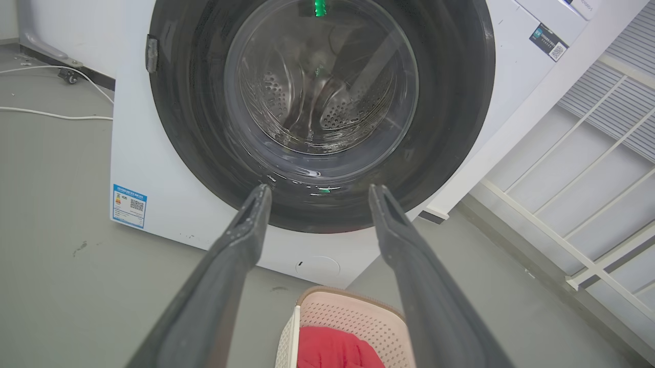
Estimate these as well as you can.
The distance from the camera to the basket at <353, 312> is 60.5 centimetres.
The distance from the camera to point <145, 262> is 57.1 centimetres.
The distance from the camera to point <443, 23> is 32.8 centimetres.
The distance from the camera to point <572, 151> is 140.6 centimetres.
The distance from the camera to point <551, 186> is 150.2 centimetres.
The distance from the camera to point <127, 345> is 44.3 centimetres.
